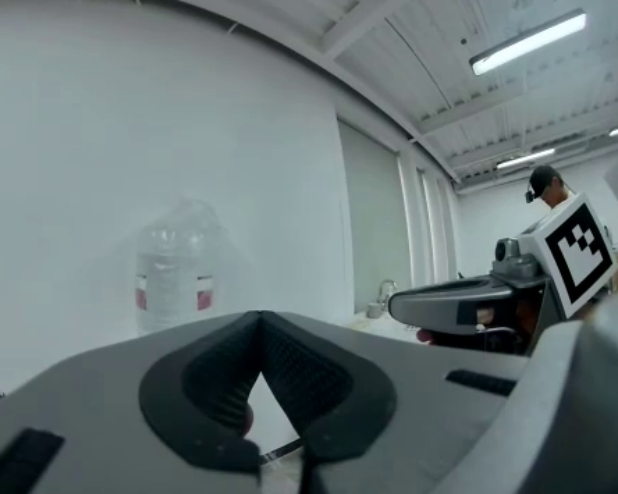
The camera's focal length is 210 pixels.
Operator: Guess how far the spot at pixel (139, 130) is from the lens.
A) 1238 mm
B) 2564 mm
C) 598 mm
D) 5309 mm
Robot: C
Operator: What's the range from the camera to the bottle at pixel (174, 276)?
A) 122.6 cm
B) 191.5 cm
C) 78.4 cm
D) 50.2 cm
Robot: D
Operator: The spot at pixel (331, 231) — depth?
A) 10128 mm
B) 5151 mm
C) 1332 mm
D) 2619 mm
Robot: C
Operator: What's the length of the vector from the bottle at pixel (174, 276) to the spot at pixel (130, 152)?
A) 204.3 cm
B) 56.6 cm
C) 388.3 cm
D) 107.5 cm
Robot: B
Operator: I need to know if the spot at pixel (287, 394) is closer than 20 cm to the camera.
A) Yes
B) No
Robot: A
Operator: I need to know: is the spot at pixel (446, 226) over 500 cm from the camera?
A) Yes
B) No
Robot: B
